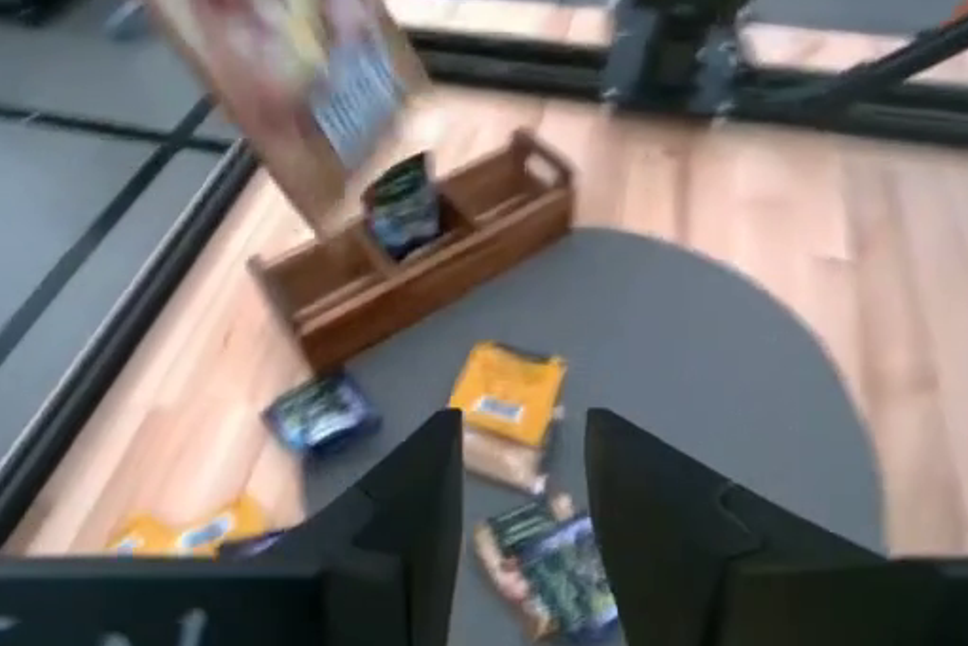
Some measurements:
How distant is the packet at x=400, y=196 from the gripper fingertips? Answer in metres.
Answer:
Roughly 0.37 m.
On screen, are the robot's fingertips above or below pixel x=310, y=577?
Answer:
Above.
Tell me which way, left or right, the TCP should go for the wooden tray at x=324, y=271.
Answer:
Left.
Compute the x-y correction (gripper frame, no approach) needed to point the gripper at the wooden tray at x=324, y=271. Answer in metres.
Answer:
Left by 0.12 m; down by 0.06 m.
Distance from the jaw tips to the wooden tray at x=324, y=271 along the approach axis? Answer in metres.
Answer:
Roughly 0.35 m.
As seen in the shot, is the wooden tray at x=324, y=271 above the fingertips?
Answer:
Yes.
